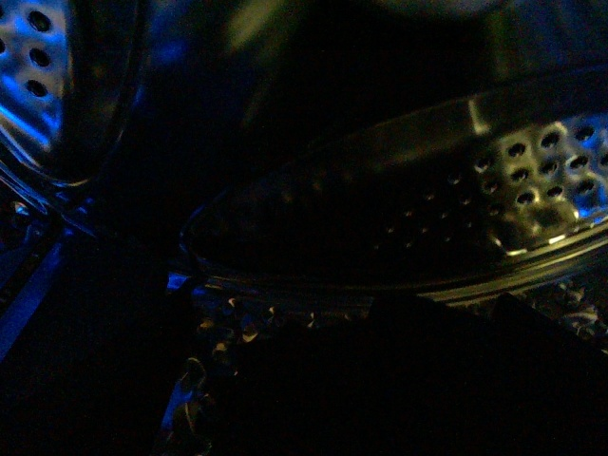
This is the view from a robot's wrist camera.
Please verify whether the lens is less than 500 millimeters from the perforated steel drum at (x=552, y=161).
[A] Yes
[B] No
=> [A]
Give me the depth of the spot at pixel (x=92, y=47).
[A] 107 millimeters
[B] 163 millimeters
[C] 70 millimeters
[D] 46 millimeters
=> [B]
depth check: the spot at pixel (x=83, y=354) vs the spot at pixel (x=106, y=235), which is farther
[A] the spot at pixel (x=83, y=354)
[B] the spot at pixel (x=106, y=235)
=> [B]
